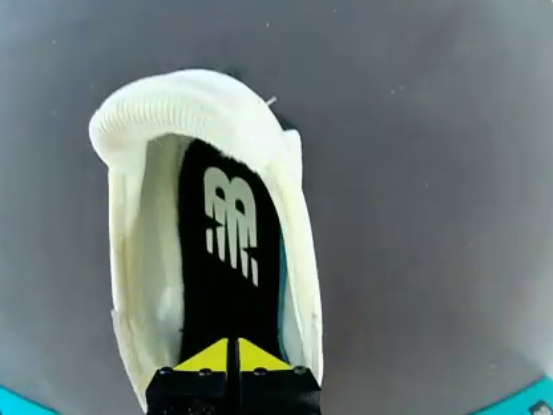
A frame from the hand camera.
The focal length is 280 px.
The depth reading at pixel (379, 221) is one hundred eighty-six millimetres.
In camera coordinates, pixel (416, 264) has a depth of one hundred ninety-three millimetres.
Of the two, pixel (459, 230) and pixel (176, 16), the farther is pixel (459, 230).
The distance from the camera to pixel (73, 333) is one hundred seventy-nine millimetres.
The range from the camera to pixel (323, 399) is two hundred three millimetres.
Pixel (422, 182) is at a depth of one hundred eighty-five millimetres.
